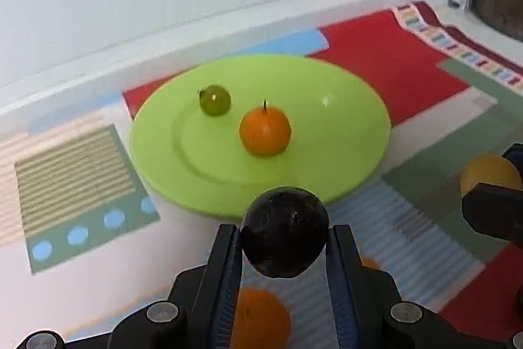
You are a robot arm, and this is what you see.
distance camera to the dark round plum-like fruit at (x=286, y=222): 11.2 centimetres
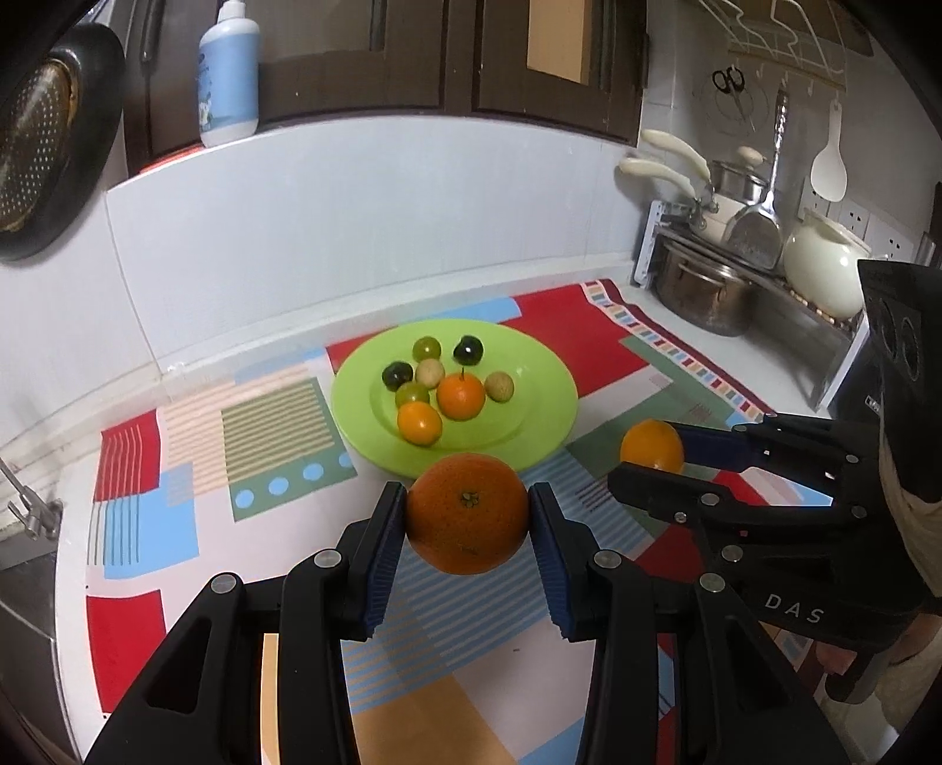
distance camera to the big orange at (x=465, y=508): 10.0 centimetres
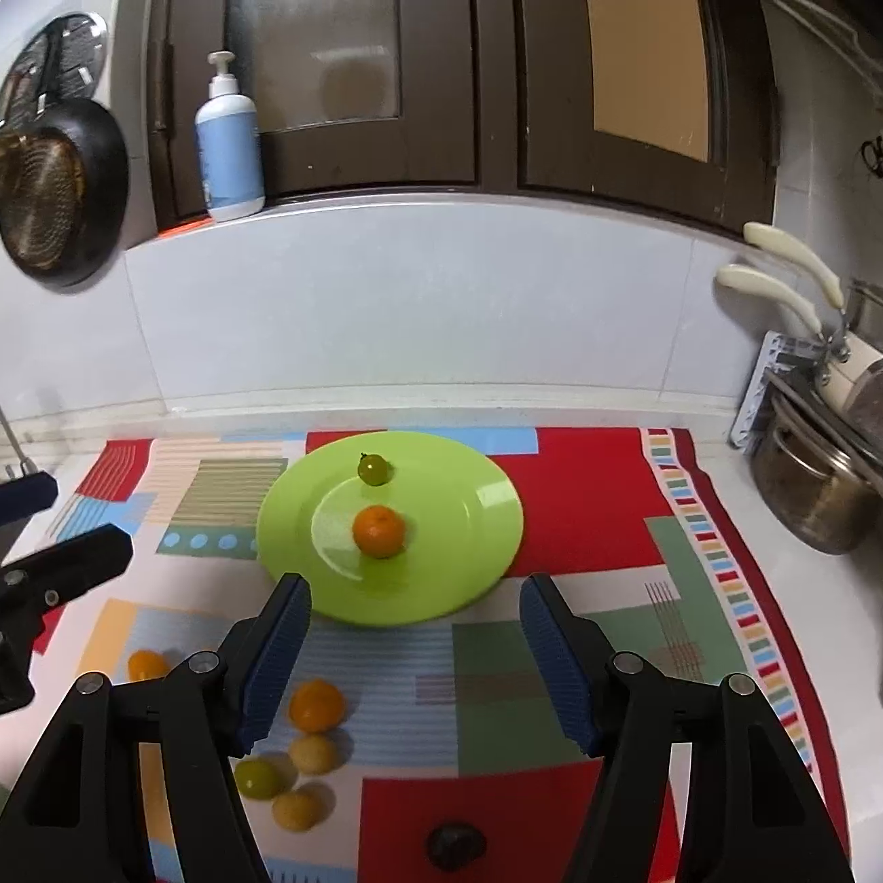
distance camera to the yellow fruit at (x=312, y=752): 18.2 centimetres
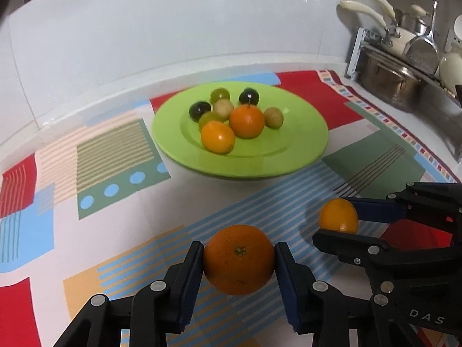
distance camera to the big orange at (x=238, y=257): 10.1 centimetres
